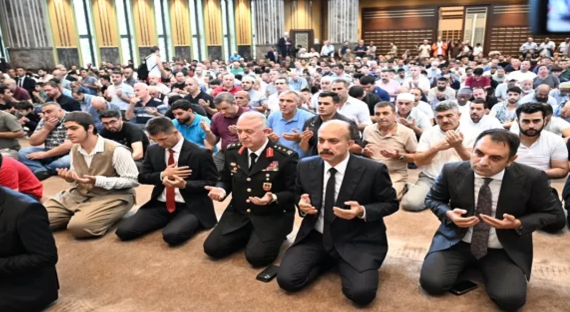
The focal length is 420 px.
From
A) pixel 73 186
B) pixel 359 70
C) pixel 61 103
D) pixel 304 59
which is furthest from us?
pixel 304 59

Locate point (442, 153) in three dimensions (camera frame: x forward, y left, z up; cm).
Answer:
(438, -167, 3)

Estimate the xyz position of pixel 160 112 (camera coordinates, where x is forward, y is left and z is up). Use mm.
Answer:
(6757, 2007, 710)

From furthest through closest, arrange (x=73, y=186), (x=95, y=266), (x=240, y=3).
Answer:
1. (x=240, y=3)
2. (x=73, y=186)
3. (x=95, y=266)

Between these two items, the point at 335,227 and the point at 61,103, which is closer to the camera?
the point at 335,227

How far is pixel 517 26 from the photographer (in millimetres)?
19991

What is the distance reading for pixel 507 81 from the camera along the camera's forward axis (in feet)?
27.5

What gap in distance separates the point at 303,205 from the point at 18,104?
6.95 m

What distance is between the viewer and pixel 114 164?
3925 millimetres

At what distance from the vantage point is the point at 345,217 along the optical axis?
2.68 meters

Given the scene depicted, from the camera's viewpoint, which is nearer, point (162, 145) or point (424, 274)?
point (424, 274)

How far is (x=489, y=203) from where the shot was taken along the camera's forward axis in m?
2.67

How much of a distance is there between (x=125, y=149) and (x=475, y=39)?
21.0m

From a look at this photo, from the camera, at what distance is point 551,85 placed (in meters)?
8.32

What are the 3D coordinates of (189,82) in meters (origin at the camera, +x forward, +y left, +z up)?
(6.82, 1.56, 1.20)

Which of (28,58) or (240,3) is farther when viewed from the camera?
(240,3)

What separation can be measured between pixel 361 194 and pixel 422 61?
44.7 ft

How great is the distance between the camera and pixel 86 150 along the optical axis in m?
3.86

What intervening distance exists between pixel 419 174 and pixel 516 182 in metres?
2.11

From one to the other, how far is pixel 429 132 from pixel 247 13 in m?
18.1

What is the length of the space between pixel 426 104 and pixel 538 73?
395cm

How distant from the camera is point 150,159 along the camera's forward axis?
392cm

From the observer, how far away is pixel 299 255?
297 centimetres
